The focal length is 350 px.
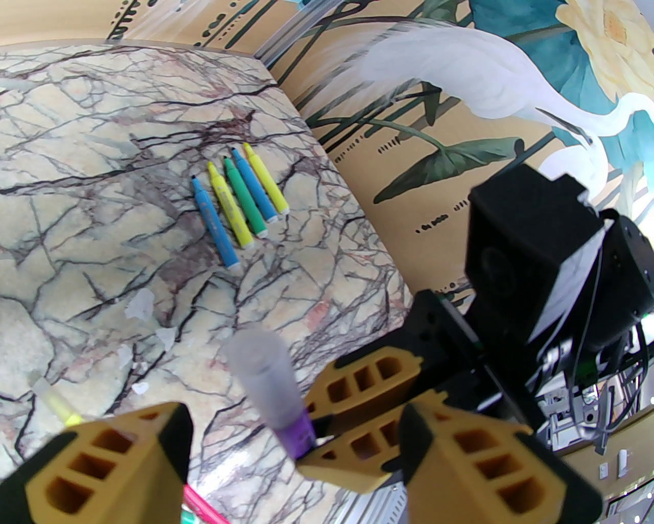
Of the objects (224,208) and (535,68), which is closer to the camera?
(224,208)

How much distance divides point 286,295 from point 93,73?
1.274ft

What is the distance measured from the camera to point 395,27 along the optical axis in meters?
0.57

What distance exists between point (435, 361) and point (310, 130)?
0.63 m

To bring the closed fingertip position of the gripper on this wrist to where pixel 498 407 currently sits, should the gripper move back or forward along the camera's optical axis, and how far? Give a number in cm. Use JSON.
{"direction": "forward", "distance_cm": 2.3}

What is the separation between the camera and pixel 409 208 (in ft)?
2.31

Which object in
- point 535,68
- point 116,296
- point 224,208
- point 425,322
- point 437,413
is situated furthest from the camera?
point 535,68

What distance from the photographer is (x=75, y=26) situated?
0.32 meters

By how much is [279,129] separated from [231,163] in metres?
0.20

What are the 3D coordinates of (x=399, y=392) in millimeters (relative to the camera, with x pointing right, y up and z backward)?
(45, -61, -134)

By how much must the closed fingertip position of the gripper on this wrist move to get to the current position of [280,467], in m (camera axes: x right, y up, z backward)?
(-0.012, -0.177, -0.207)

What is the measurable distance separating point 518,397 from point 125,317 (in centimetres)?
28.7

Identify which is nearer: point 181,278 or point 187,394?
point 187,394

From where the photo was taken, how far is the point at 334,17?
62.5cm

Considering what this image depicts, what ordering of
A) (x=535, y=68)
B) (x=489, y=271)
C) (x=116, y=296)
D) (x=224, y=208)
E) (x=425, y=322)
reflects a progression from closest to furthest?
(x=489, y=271) < (x=425, y=322) < (x=116, y=296) < (x=224, y=208) < (x=535, y=68)

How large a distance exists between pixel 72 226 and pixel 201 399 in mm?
195

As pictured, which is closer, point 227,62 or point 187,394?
point 187,394

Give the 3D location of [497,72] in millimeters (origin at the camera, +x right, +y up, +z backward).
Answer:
(400, 355, -512)

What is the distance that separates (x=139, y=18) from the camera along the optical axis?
1.286 feet

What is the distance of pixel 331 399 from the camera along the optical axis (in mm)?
133

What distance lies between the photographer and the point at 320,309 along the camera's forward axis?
1.499 feet

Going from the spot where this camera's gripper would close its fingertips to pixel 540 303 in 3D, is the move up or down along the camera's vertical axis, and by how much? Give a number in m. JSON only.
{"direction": "up", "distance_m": 0.031}

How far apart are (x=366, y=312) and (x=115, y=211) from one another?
39.8 centimetres

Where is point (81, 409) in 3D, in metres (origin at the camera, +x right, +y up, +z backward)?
(-0.165, -0.121, -0.198)

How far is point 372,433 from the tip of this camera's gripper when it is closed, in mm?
49

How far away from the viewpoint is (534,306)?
82 millimetres

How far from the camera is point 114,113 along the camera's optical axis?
337 millimetres
